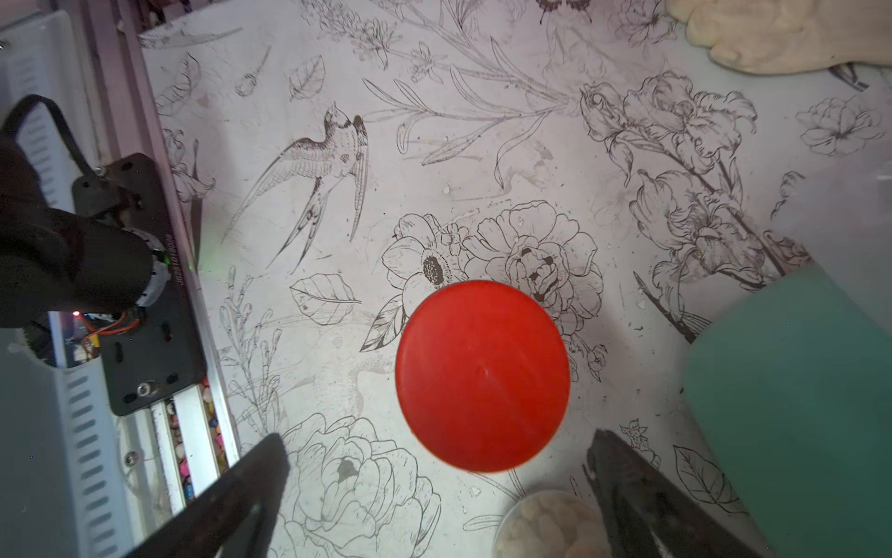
width across the red lid (cm) = 6.3
